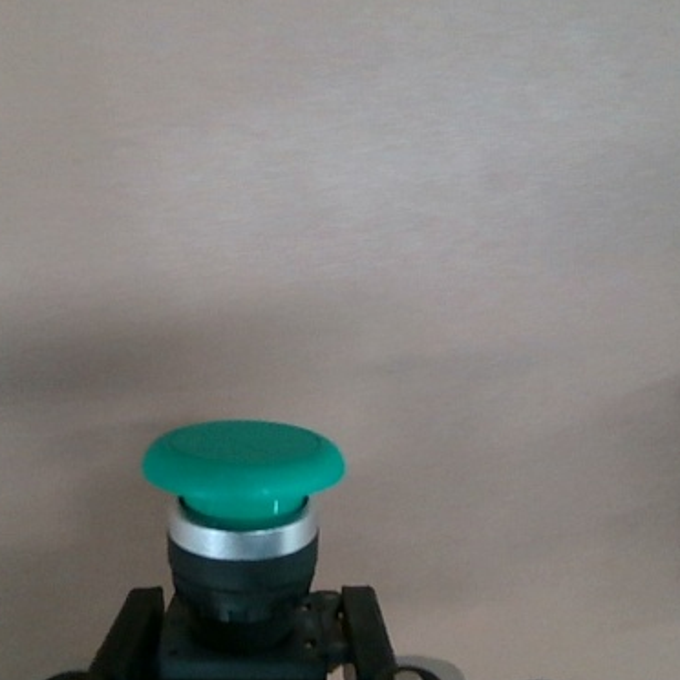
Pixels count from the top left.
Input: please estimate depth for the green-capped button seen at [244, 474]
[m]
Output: 0.128 metres.
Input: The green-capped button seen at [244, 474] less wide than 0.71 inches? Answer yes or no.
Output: No.
